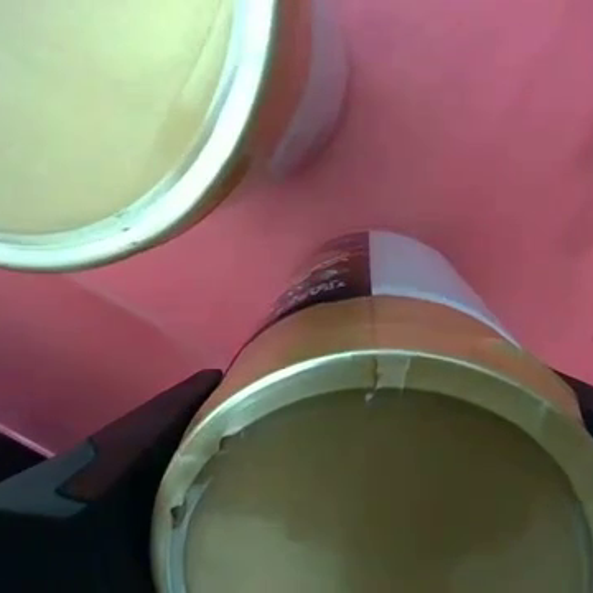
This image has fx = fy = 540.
1. Give the depth of the tan cardboard spice cylinder at (386, 462) relative to the camera.
(A) 2.3 centimeters
(B) 3.8 centimeters
(C) 6.3 centimeters
(D) 1.4 centimeters
C
